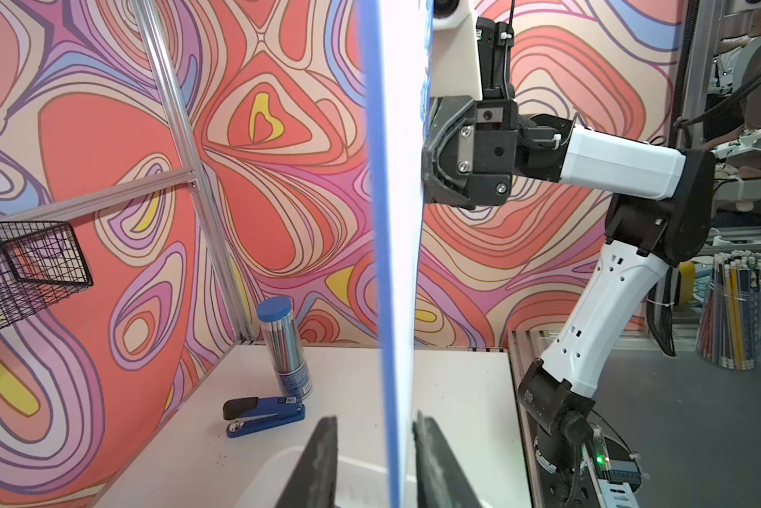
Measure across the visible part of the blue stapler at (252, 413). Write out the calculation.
True size ≈ 15.5 cm
Edges: (225, 419), (303, 405)
Size in the image = √((303 - 225)² + (419 - 405)²) = 79 px
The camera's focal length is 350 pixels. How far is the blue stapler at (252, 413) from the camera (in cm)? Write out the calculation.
Distance from the camera = focal length · true size / size in the image = 350 · 15.5 / 79 = 68.7 cm
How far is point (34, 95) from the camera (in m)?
0.578
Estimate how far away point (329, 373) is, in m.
0.782
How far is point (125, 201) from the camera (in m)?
0.734
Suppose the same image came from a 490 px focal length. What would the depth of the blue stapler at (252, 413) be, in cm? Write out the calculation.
Distance from the camera = focal length · true size / size in the image = 490 · 15.5 / 79 = 96.1 cm
